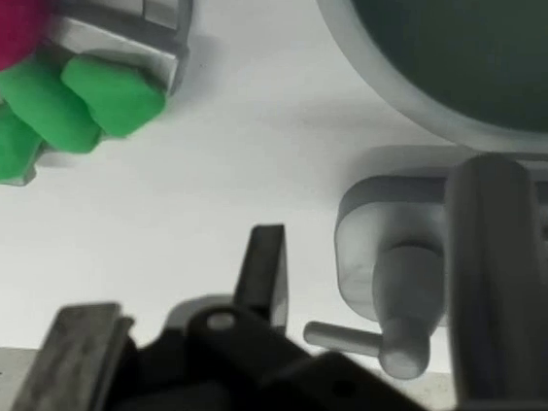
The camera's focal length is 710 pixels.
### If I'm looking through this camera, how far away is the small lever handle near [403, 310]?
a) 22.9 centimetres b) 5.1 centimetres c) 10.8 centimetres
a

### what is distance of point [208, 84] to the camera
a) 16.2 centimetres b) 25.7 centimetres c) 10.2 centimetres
b

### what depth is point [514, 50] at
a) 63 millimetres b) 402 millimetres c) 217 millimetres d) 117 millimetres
c

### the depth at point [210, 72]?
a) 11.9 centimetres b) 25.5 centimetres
b

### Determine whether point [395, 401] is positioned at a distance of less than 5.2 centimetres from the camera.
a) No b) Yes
a

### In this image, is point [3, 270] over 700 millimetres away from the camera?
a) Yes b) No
b

